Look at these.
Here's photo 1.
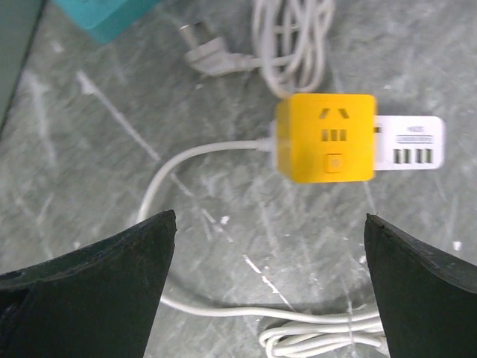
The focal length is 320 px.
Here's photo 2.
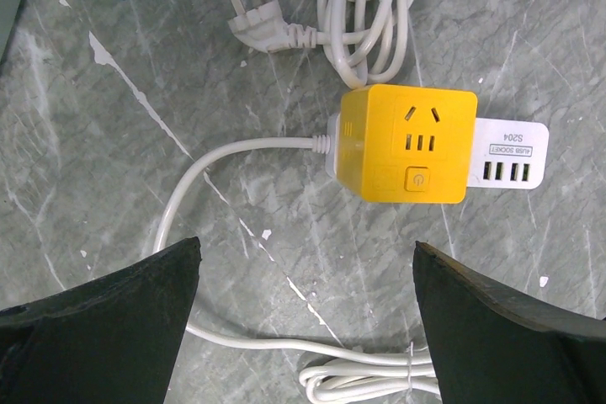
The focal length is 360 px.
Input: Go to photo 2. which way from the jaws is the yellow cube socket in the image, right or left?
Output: Right.
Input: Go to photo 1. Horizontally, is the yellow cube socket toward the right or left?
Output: Right.
